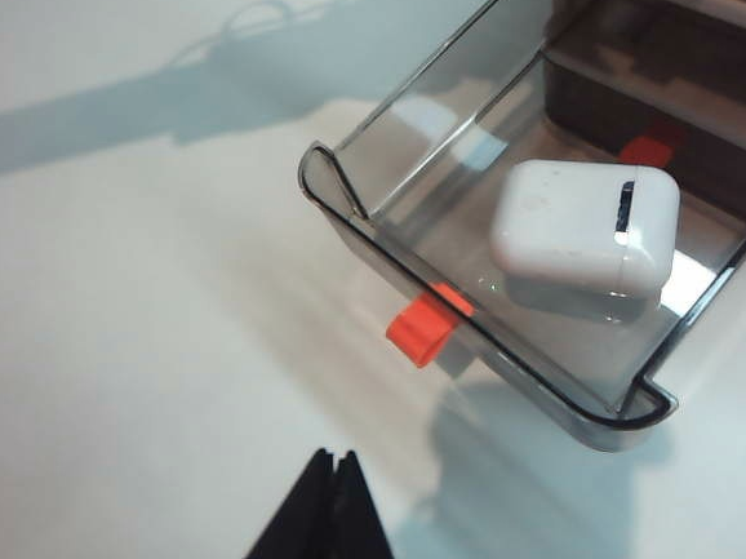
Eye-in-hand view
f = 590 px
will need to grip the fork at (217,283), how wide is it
No fork in this image.
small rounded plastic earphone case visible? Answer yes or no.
Yes.
